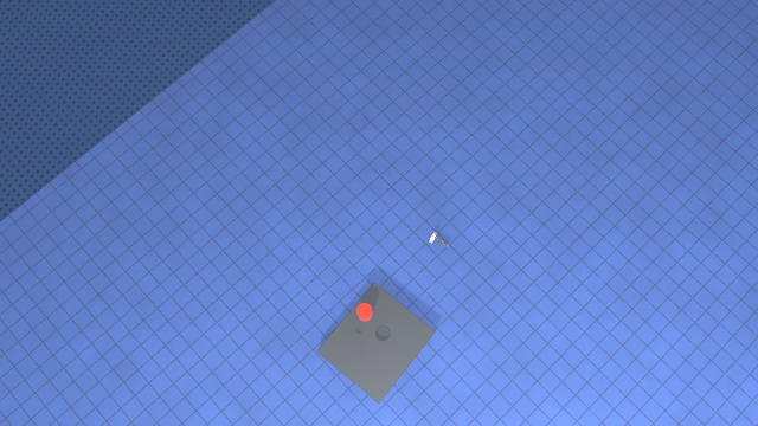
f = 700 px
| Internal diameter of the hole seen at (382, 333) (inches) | 0.7 |
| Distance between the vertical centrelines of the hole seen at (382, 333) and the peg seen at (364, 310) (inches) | 1.2 |
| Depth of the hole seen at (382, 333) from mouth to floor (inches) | 0.3 |
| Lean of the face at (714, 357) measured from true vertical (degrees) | 90 |
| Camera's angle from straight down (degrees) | 16 |
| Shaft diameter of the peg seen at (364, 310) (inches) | 0.7 |
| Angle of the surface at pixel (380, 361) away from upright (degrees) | 90 |
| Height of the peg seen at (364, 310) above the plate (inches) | 1.0 |
